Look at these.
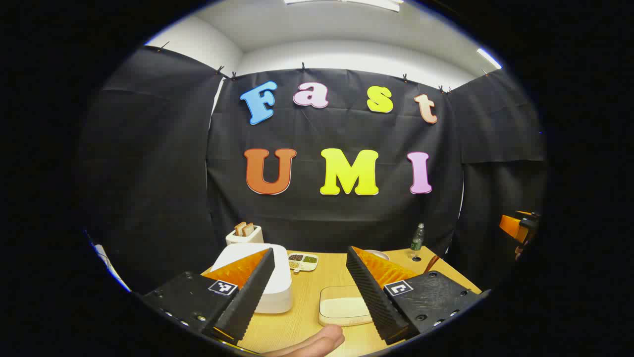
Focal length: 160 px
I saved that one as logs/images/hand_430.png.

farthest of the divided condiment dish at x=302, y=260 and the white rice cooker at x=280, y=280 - the divided condiment dish
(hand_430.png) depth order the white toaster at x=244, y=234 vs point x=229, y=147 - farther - point x=229, y=147
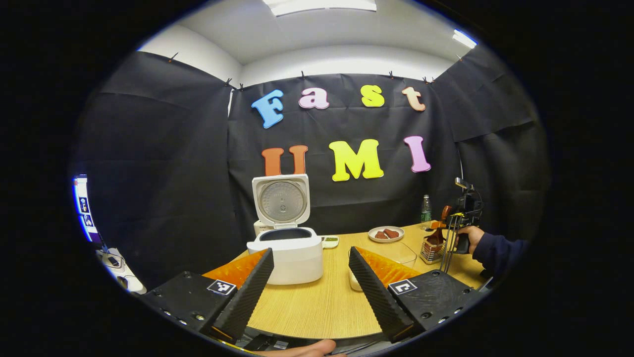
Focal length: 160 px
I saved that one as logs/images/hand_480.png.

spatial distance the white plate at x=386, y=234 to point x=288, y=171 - 767 millimetres
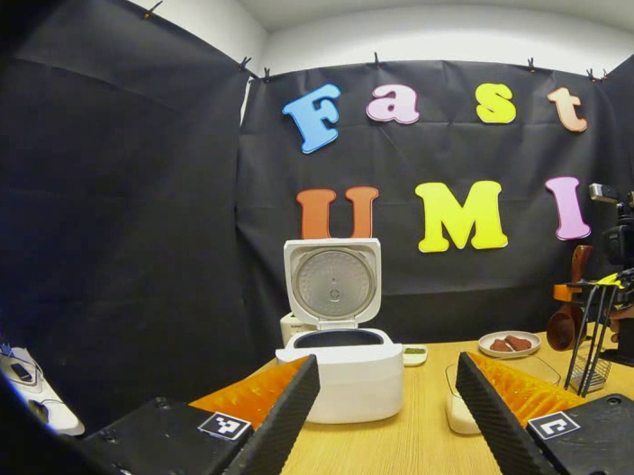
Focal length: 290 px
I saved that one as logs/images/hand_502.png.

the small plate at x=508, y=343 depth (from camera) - 699 millimetres
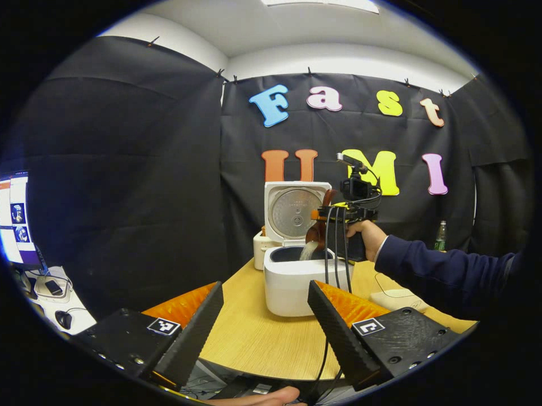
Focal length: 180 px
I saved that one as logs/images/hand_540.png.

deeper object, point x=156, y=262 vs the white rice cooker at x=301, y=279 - point x=156, y=262
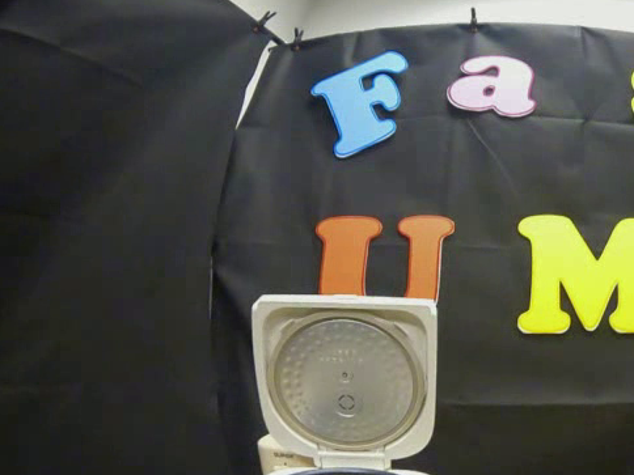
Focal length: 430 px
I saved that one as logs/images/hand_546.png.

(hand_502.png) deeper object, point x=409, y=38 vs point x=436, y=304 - point x=409, y=38
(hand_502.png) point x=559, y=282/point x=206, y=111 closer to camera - point x=559, y=282
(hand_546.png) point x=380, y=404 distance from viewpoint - 535 millimetres
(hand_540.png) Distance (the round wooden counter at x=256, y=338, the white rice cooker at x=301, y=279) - 208 millimetres
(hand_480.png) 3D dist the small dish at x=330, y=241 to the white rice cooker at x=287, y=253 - 460 millimetres
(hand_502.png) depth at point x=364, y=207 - 1111 millimetres
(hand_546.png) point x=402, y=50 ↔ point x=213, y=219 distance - 760 millimetres
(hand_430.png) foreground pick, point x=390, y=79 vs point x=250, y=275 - point x=250, y=275
